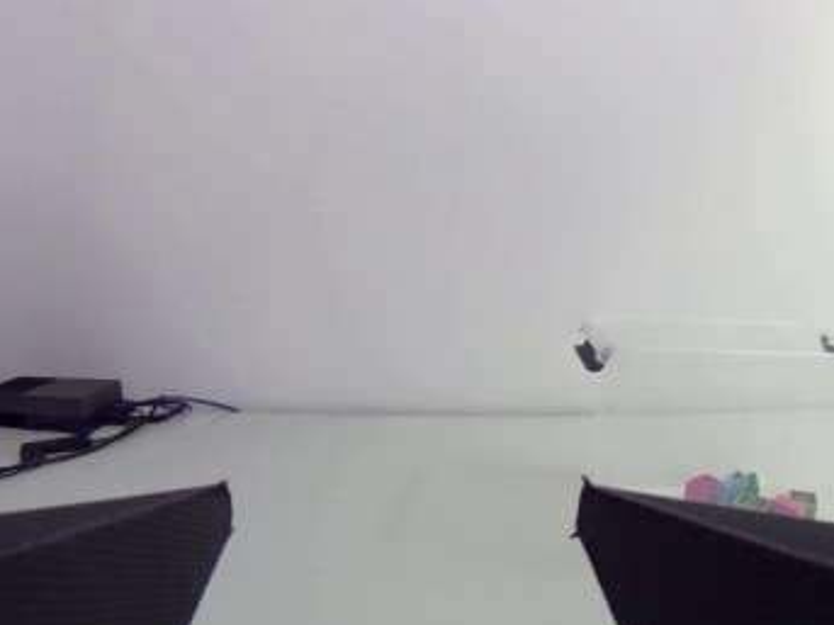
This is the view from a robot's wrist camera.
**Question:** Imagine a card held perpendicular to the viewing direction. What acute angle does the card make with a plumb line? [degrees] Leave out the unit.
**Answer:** 7

